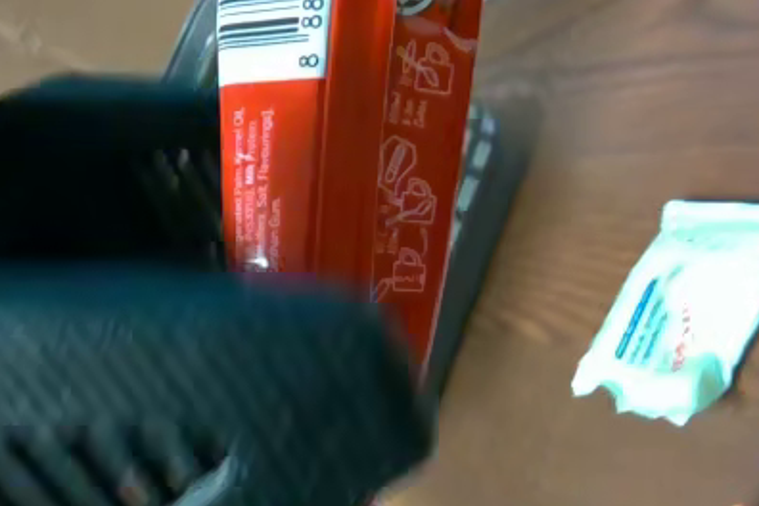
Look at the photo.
Input: When painting this scene from back to front, would the barcode at 259,64 be painted before the narrow packet at 706,280?
Output: No
Input: In standard image pixel coordinates, would the check x(the barcode at 259,64) > x(the narrow packet at 706,280) pass?
Output: No
Input: Should a planner that only sees the right half of the picture be able to grasp the barcode at 259,64?
Output: No
Input: If this photo were printed on thin paper, held up to a light and viewed from the back, on which side would the narrow packet at 706,280 be: right or left?
Output: Left
Input: Which fits the blank to make this true, closer to or farther from: 'the narrow packet at 706,280 is ___ the camera than the barcode at 259,64'?
Output: Farther from
